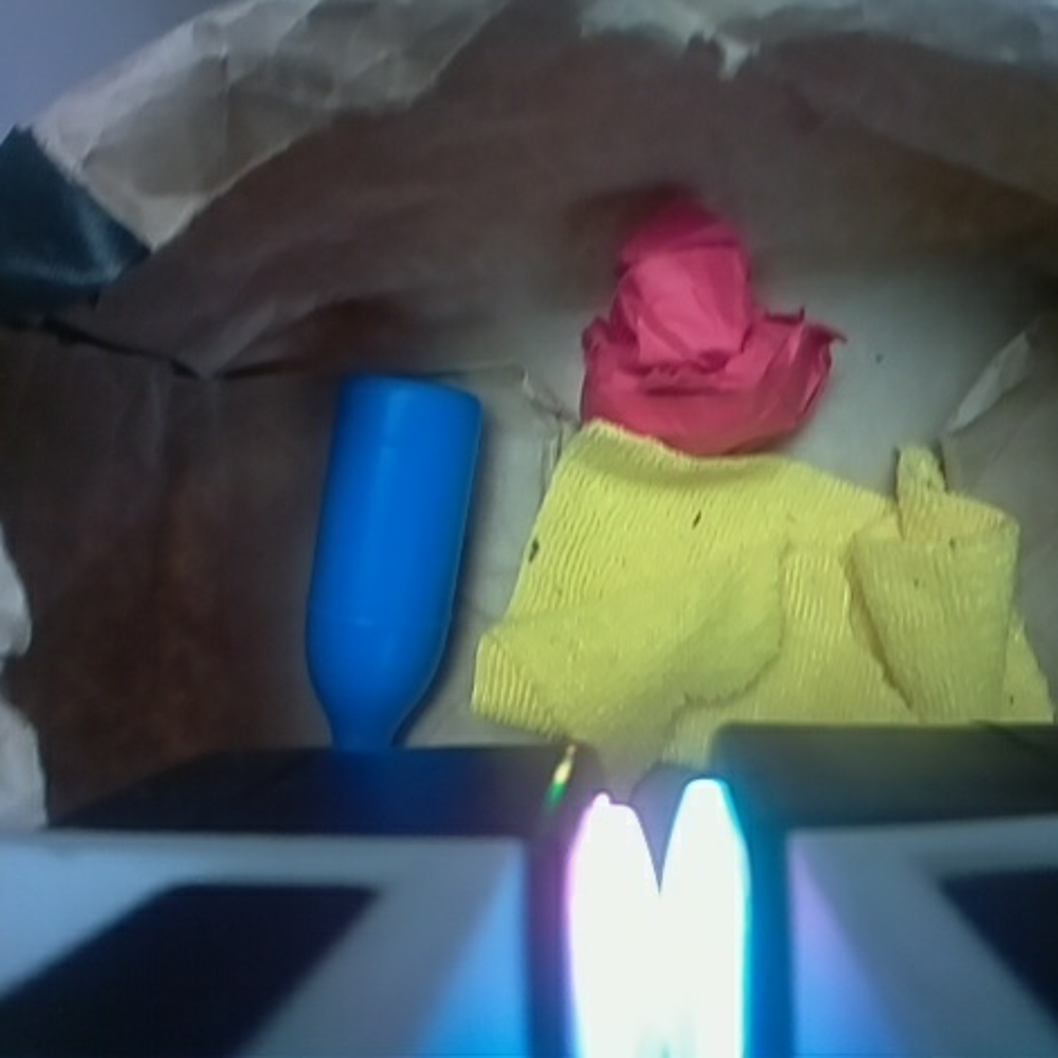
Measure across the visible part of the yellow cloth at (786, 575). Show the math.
Physical size ≈ 12.5 cm
Edge pixels: (502, 620), (1017, 540)
Apparent size = √((1017 − 502)² + (620 − 540)²) = 521 px
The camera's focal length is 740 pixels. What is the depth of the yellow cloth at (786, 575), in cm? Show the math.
Depth = focal length × physical size / apparent size = 740 × 12.5 / 521 = 17.8 cm
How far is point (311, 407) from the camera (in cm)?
19.8
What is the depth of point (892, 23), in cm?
9.6
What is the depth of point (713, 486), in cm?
19.7
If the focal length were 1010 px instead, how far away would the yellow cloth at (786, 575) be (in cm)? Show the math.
Depth = focal length × physical size / apparent size = 1010 × 12.5 / 521 = 24.2 cm
